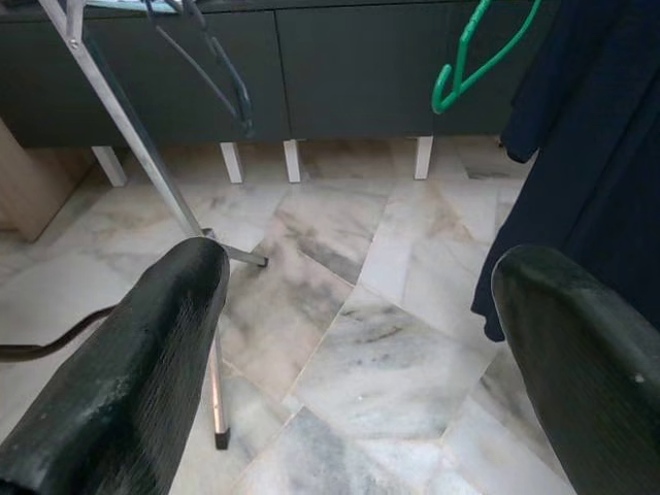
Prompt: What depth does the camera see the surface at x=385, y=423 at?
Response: Looks like 0.766 m.

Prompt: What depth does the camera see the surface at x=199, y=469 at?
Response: Looks like 0.721 m.

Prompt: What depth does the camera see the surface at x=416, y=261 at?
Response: Looks like 1.027 m.

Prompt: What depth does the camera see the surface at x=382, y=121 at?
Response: Looks like 1.001 m.

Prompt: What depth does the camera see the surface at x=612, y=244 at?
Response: Looks like 0.532 m.

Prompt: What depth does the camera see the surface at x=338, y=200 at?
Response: Looks like 1.188 m.

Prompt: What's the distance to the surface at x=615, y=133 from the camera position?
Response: Looks like 0.454 m.

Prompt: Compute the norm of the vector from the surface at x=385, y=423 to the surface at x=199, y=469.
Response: About 0.341 m, straight-line.

